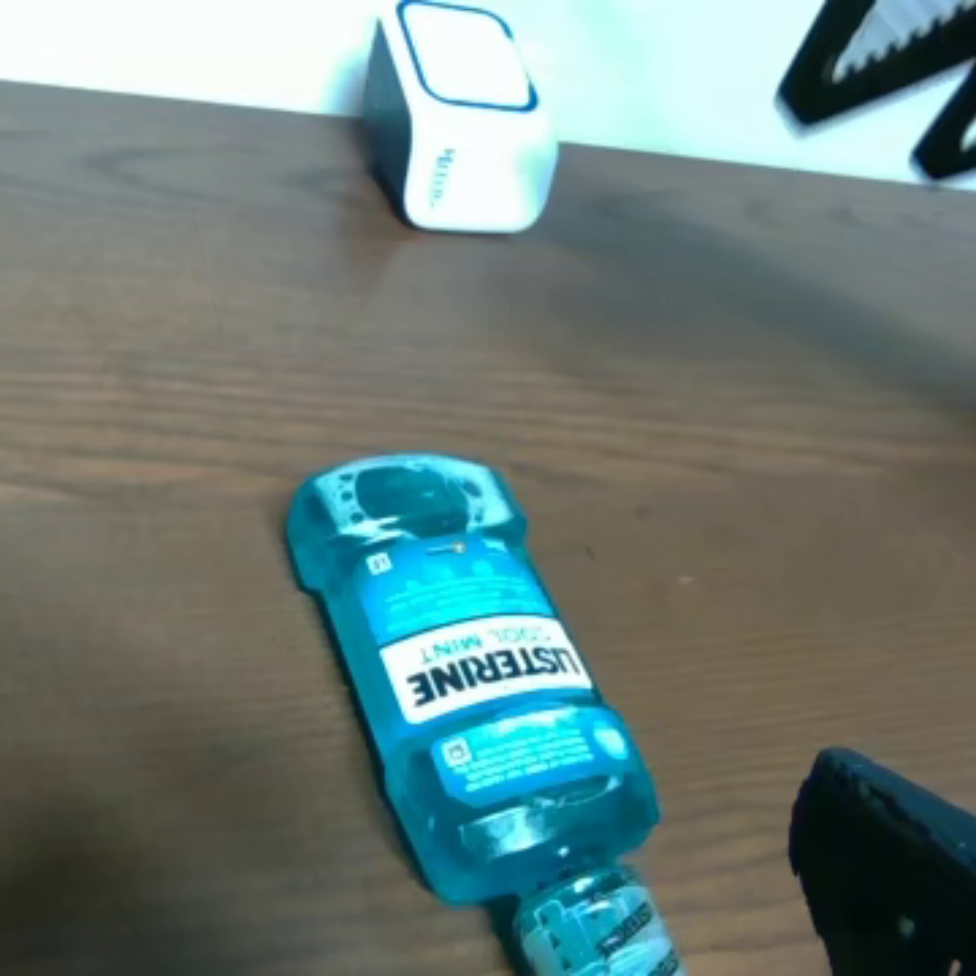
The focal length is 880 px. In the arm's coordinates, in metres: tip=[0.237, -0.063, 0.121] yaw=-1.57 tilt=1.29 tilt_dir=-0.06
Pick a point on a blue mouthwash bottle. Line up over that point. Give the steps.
Blue mouthwash bottle: at (521, 798)
Spot straight below the gripper: below the image
Gap right in the image ≈ 0.059 m
Gap up in the image ≈ 0.058 m
Image right, in the arm's axes = (cos(yaw), sin(yaw)) = (cos(-1.57), sin(-1.57)) = (0.001, -1.000)
Image up, in the arm's axes = (-sin(yaw), cos(yaw)) = (1.000, 0.001)
Move = gap right × image right + gap up × image up = 0.059 × (0.001, -1.000) + 0.058 × (1.000, 0.001) = (0.058, -0.059) m
Goal = tip + move = (0.237, -0.063) + (0.058, -0.059) = (0.295, -0.122) m
Distance to move = √(0.058² + (-0.059)²) = 0.083 m
Lined up before moving (within 0.02 m)? 0.083 ≥ 0.02, so no
